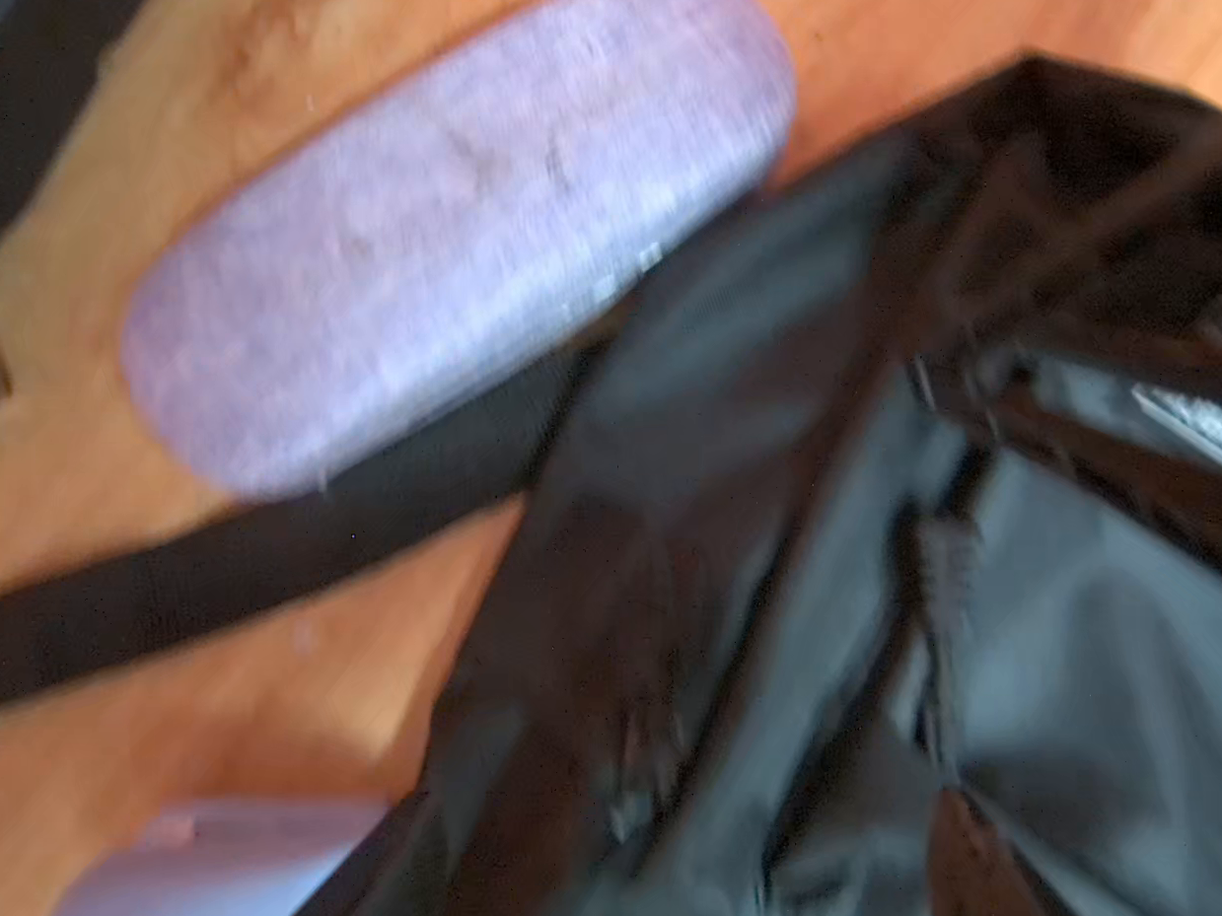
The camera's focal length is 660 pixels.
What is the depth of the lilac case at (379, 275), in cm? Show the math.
True span ≈ 16.0 cm
Opposite edges: (150, 423), (772, 23)
Apparent span = √((772 - 150)² + (423 - 23)²) = 740 px
Distance = focal length · true span / apparent span = 660 · 16.0 / 740 = 14.3 cm
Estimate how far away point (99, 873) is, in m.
0.128
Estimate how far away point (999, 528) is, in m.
0.148
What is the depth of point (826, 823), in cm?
14.1
